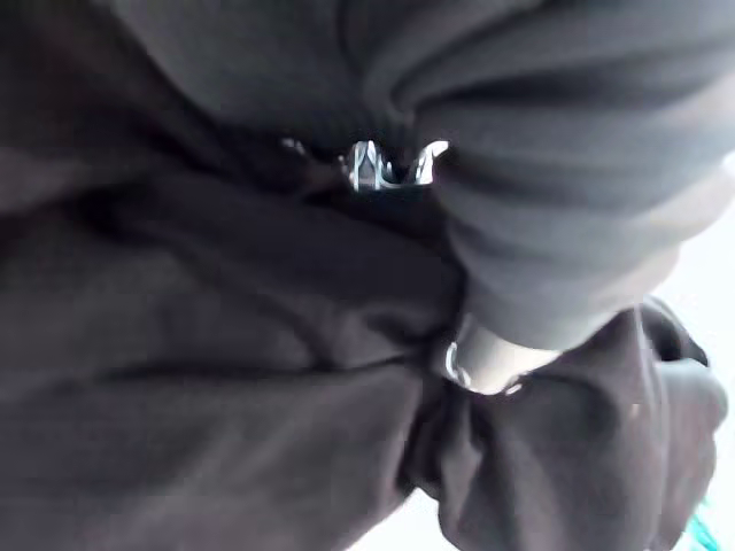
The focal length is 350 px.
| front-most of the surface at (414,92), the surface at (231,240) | the surface at (414,92) |
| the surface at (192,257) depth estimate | 0.064 m |
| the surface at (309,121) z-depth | 0.067 m |
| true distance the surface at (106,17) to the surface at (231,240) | 0.038 m |
